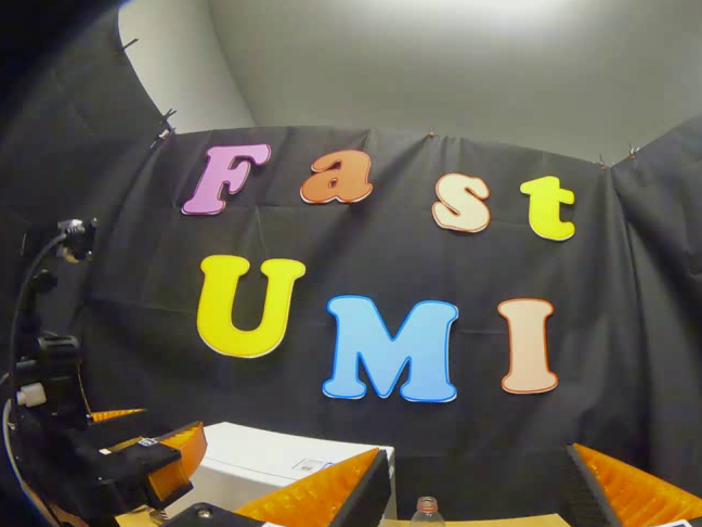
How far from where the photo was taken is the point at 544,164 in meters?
1.009

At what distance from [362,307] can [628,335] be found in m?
0.726

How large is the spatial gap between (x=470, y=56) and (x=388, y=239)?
5.184ft

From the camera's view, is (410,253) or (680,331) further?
(410,253)

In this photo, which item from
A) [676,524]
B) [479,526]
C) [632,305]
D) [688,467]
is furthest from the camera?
[632,305]

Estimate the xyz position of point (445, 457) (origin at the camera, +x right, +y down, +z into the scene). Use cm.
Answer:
(20.6, 55.4, 72.9)

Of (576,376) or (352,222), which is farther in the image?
(352,222)

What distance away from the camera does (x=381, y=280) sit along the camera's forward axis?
0.930m

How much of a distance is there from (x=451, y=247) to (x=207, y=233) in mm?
765

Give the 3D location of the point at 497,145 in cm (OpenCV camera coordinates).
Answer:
(47.0, -48.1, 107.0)

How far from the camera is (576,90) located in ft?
5.176

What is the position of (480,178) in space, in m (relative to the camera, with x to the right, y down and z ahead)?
(0.389, -0.316, 1.019)

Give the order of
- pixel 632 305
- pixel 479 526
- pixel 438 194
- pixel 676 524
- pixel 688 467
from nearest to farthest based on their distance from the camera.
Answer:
pixel 676 524 < pixel 688 467 < pixel 479 526 < pixel 632 305 < pixel 438 194

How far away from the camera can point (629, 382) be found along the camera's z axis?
0.622 meters

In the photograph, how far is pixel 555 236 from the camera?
0.889 m

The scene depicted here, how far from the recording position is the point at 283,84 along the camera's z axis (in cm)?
216.4

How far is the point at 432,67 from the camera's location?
1.830 meters

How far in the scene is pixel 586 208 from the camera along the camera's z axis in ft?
2.966

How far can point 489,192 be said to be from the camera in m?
0.992

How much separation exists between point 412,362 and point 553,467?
50.5 centimetres

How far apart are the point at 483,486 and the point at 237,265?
974 millimetres

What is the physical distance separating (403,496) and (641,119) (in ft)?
8.636
